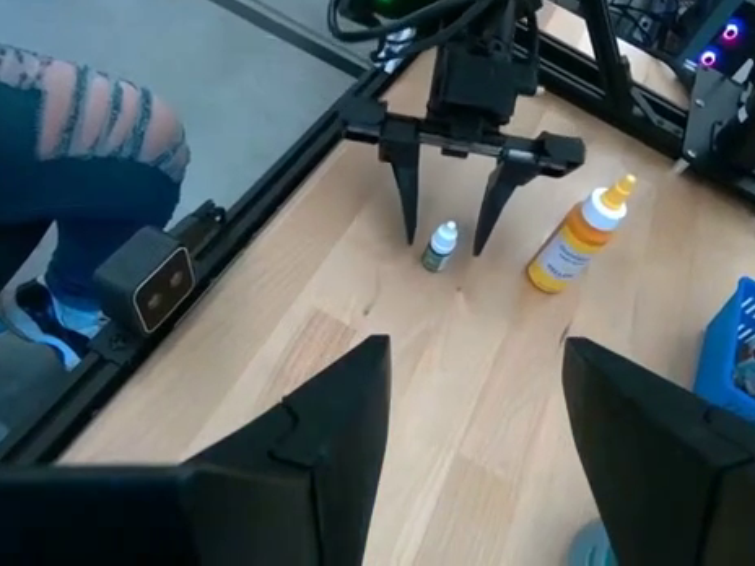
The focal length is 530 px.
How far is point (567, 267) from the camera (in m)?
0.39
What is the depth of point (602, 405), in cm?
8.7
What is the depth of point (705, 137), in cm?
57.6
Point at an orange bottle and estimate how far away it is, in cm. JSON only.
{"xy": [581, 239], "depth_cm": 37.0}
